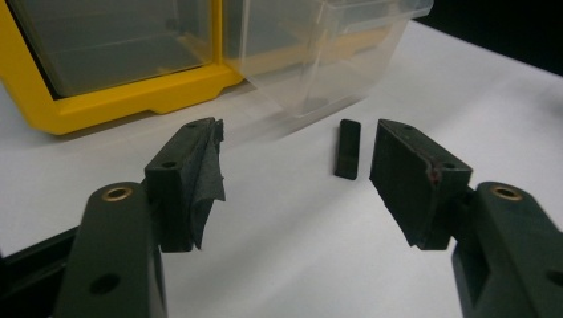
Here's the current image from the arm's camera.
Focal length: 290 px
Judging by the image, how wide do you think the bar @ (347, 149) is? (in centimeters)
1.8 centimeters wide.
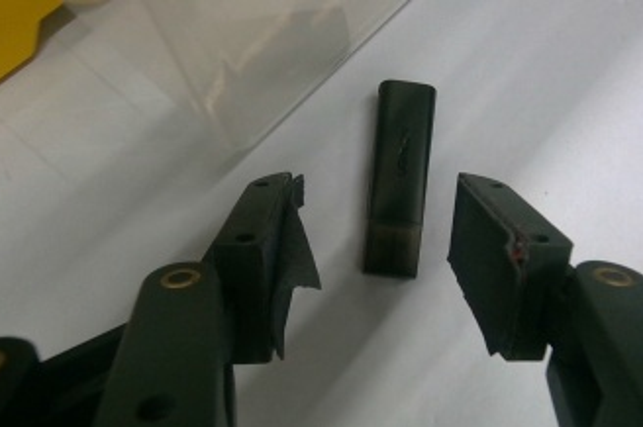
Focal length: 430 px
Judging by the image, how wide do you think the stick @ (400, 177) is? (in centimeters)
1.6 centimeters wide.
